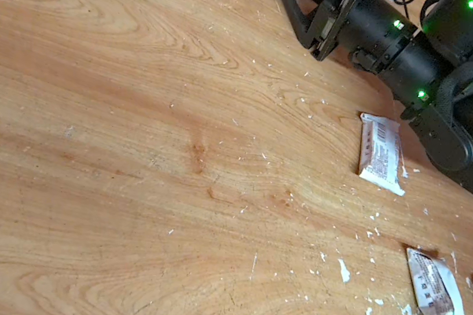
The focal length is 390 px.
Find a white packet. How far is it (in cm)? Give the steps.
Location: (378, 168)
Opposite edges: (381, 117), (381, 186)
Apparent size = 186 - 117 = 69 px
Actual size ≈ 7.7 cm
Distance from the camera = focal length × actual size / apparent size = 390 × 7.7 / 69 = 43.5 cm
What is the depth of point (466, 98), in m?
0.337
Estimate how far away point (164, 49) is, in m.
0.351
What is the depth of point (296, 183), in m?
0.362
